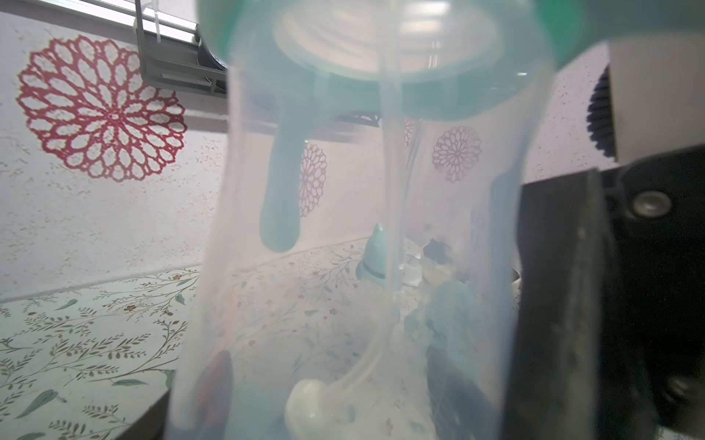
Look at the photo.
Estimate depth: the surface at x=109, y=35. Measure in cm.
Looks like 37.4 cm.
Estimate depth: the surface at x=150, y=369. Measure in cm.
Looks like 32.6 cm.
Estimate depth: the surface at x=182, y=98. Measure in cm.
Looks like 44.6 cm.
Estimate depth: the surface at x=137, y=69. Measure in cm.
Looks like 40.4 cm.
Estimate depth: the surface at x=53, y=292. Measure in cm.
Looks like 40.6 cm.
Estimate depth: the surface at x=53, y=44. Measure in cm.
Looks like 34.7 cm.
